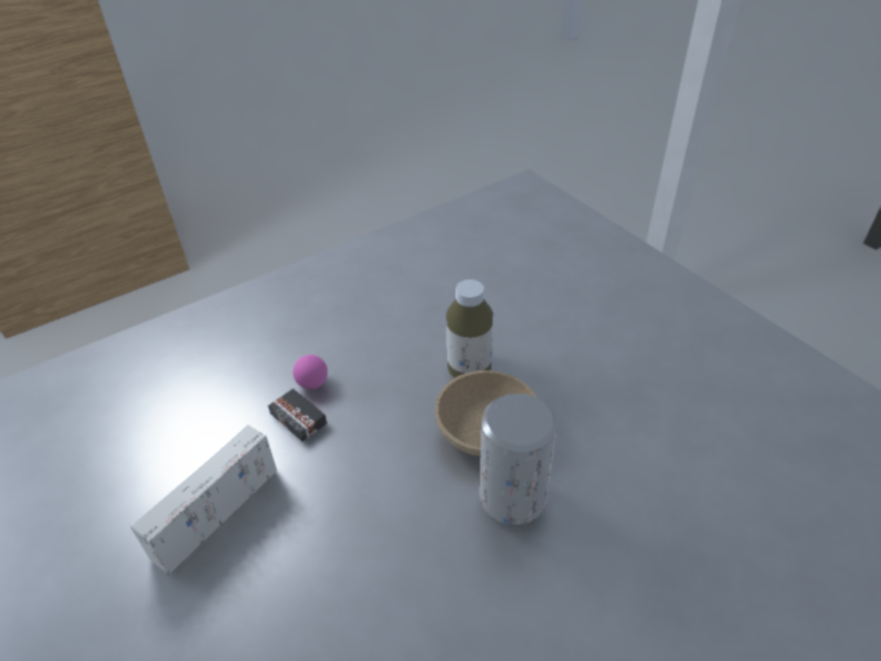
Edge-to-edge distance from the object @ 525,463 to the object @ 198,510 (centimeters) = 21 centimeters
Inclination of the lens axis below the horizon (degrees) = 43°
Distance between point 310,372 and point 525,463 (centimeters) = 29 centimeters
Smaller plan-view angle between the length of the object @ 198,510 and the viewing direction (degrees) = 36°
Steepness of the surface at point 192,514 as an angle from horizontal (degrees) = 89°
